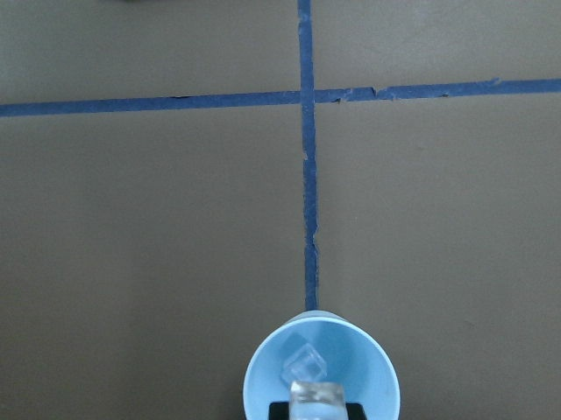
camera range to the surface at (x=369, y=311) (mm) = 281
the surface at (x=216, y=241) z-depth (mm) = 294
measured depth of the surface at (x=422, y=295) (mm) = 280
distance camera to the surface at (x=361, y=209) (mm) = 288
the surface at (x=443, y=394) depth from viewpoint (mm) = 273
the surface at (x=531, y=323) range from camera (mm) = 273
measured depth of the surface at (x=10, y=234) (mm) = 306
